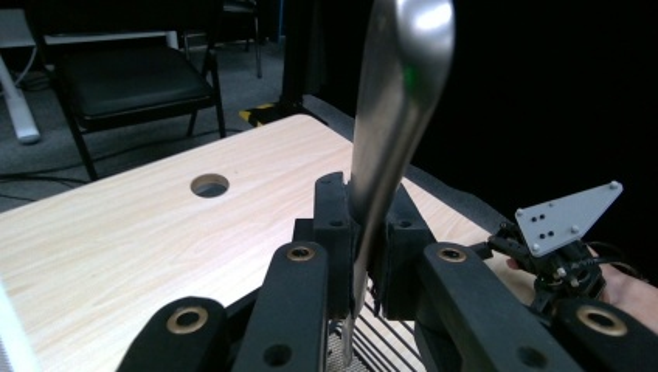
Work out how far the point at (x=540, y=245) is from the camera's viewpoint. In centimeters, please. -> Depth: 29 centimeters.
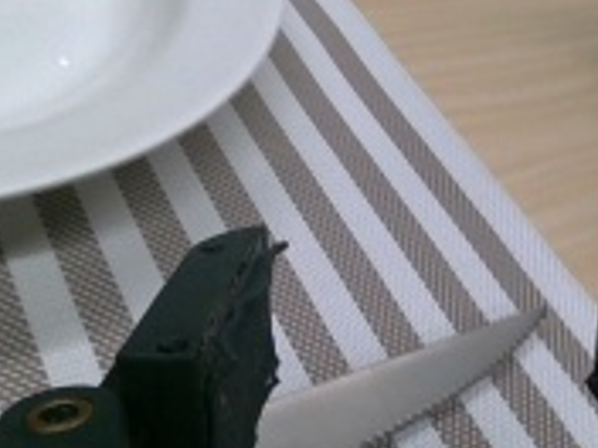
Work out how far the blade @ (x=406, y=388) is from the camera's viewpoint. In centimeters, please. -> Depth: 18 centimeters.
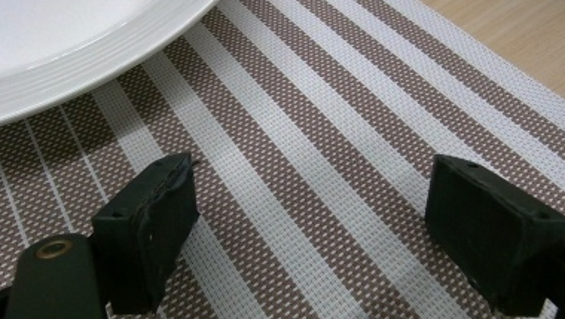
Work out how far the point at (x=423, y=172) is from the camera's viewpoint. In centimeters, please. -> Depth: 11 centimeters.
